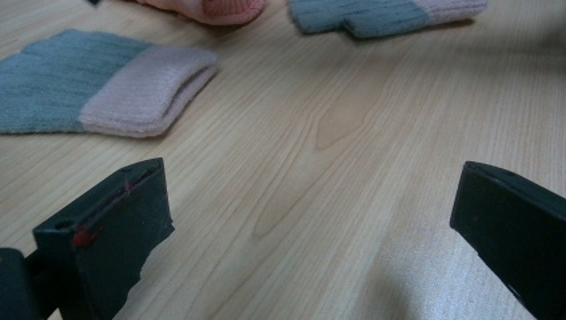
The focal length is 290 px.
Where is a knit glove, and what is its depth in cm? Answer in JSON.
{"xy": [370, 18], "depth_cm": 23.3}
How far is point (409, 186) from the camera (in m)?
0.14
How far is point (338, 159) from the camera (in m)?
0.15
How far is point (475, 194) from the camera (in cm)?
7.8
